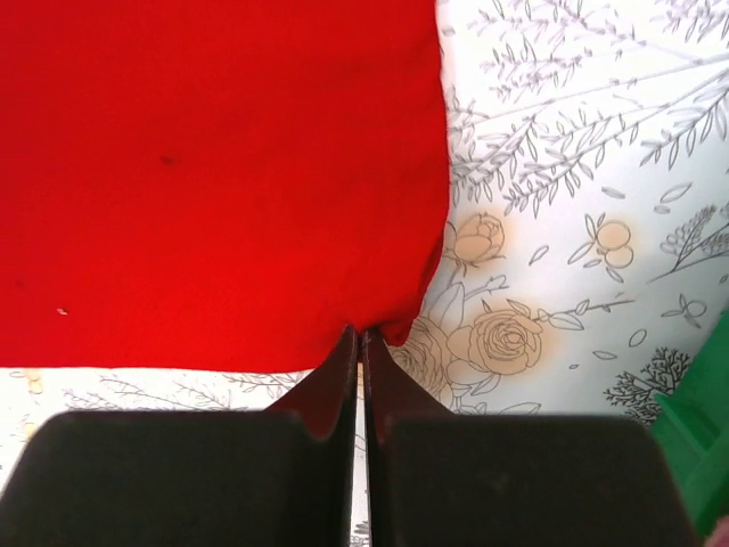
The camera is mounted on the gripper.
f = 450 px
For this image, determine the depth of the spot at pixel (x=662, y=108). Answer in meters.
0.14 meters

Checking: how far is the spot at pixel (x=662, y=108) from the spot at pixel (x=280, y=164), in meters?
0.13 meters

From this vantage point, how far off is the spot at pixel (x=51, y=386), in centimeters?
23 centimeters

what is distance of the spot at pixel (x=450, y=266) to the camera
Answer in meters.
0.17 meters

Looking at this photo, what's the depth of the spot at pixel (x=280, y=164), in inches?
7 inches

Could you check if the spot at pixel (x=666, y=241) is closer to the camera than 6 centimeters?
no

